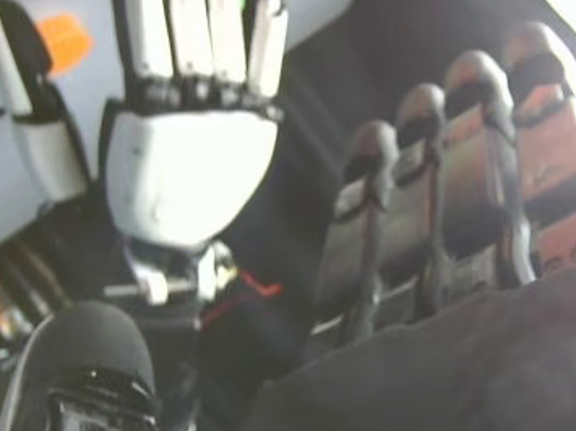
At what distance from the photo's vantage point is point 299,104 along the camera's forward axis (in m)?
0.97

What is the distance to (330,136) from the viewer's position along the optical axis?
976 millimetres

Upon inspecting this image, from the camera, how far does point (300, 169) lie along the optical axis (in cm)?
99.5

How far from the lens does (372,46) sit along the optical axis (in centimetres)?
92.7

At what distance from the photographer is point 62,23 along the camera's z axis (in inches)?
16.45

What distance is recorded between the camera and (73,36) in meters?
0.42

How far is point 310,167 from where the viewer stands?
39.02 inches
